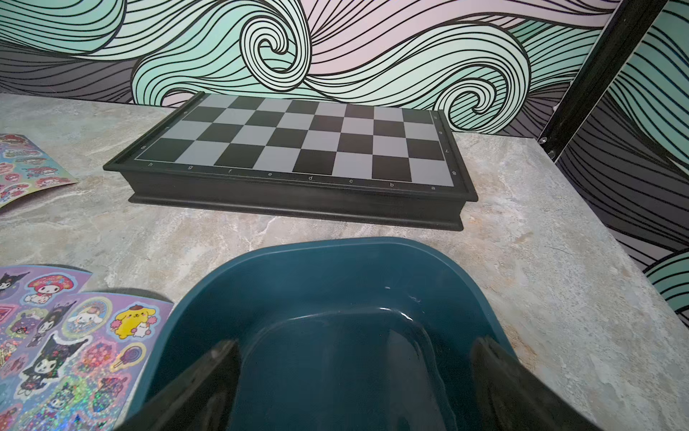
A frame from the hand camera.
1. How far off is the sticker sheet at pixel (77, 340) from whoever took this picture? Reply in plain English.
Roughly 6.4 in from the viewpoint.
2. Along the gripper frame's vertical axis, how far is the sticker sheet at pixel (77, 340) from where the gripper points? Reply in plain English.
Shift 2.2 in down.
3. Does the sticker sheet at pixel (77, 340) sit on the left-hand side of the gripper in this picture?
yes
